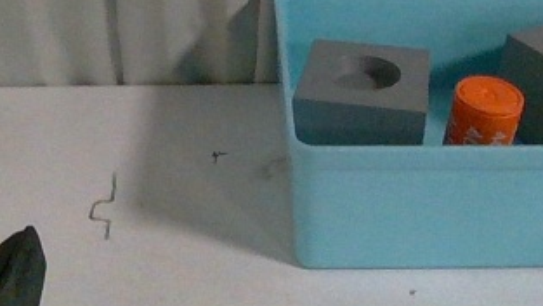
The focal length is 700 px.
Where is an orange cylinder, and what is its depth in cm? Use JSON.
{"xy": [484, 117], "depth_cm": 45.7}
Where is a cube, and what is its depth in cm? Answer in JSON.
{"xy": [361, 94], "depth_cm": 45.6}
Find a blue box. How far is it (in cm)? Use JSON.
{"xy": [377, 221], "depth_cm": 41.6}
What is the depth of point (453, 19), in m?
0.600
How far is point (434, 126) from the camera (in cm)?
58.7
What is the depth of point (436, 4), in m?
0.592
